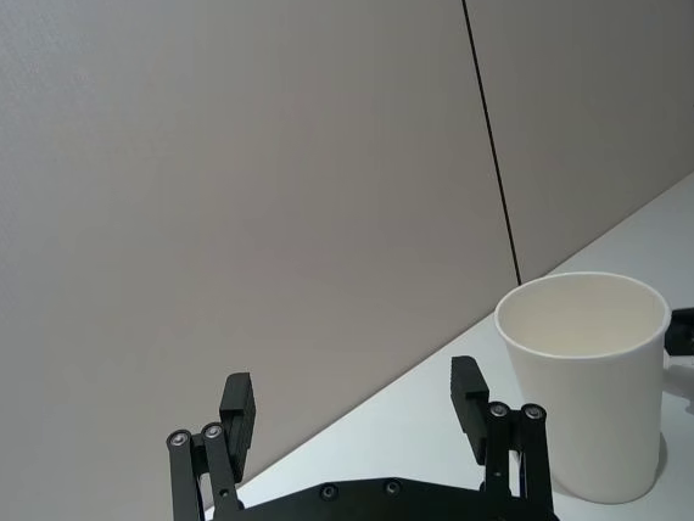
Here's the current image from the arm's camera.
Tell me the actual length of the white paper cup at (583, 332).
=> approx. 128 mm
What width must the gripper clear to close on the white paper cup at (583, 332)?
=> approx. 70 mm
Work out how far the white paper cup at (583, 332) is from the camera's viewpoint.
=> approx. 298 mm
